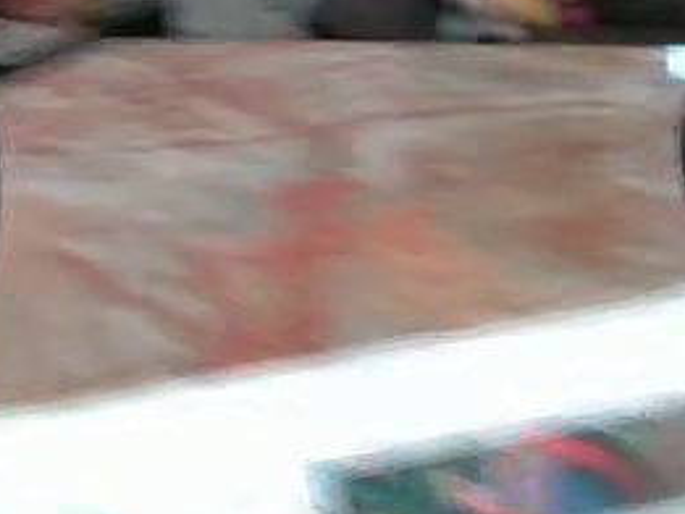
### Measure the straight-line distance from point (127, 103) to point (213, 100). Measure in millimeters. Return JSON.
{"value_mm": 71}

### the camera and point (213, 100) less than 2000 mm apart? Return JSON.
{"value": true}

### In the actual world, point (366, 61) is how far from point (641, 410)? Measure in millimeters. Return JSON.
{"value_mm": 635}

### Camera-to-point (93, 305) range? Measure in millimeters. Return JSON.
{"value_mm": 485}

### Which is nearest the camera out of point (127, 103) and point (297, 355)? Return JSON.
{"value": "point (297, 355)"}

### So how far away from us is point (366, 61) in this picture? Measure in millimeters. Return JSON.
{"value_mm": 932}

### how far away is point (641, 410) from the camera in this shot
Measure in millimeters. Return JSON.
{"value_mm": 340}

### What depth does the camera see point (64, 184) at? Measure in millimeters. Return JSON.
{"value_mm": 647}

